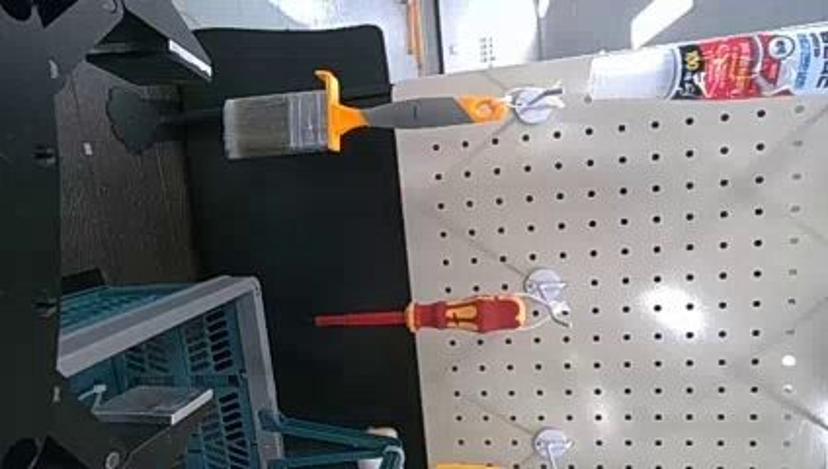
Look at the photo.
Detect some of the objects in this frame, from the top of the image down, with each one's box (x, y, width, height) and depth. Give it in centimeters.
- white pegboard: [394, 59, 434, 410]; 39.6 cm
- metal pegboard hook: [504, 82, 62, 43]; 39.6 cm
- metal pegboard hook: [521, 268, 51, 60]; 42.0 cm
- teal plastic crate: [61, 285, 199, 184]; 36.7 cm
- red screwdriver: [314, 295, 213, 39]; 35.0 cm
- metal pegboard hook: [533, 428, 39, 41]; 44.8 cm

